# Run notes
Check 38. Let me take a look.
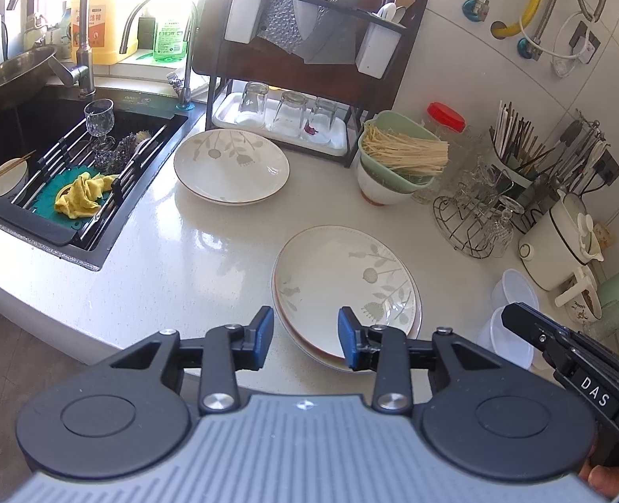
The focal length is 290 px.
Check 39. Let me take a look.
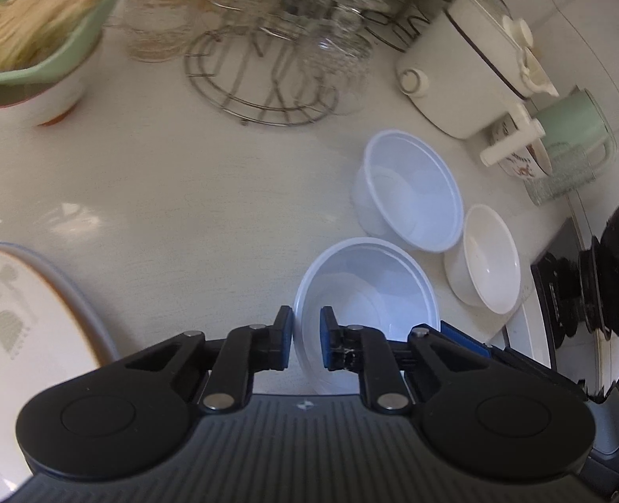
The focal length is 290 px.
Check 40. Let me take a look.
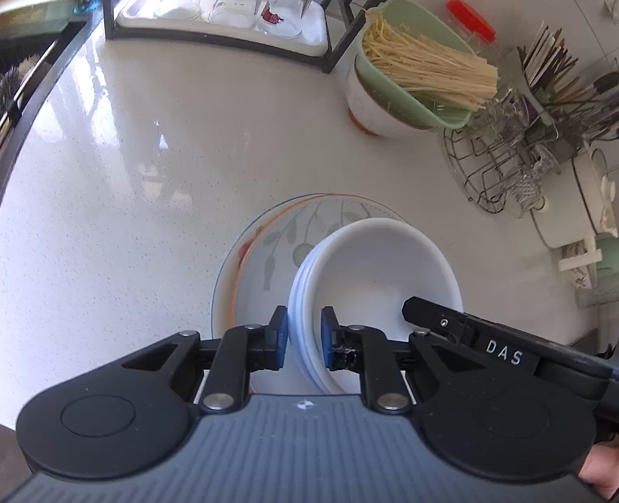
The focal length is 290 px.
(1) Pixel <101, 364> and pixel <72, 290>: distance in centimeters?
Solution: 5.9
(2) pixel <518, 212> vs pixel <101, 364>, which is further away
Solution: pixel <518, 212>
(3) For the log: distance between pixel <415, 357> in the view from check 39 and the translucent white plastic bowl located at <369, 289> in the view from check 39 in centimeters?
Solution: 12.0
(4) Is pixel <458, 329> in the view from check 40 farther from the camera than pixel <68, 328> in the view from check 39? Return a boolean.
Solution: True
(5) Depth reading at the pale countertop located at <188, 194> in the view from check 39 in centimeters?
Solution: 20.6
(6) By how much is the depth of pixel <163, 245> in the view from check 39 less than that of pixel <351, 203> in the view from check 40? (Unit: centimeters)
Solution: 4.0
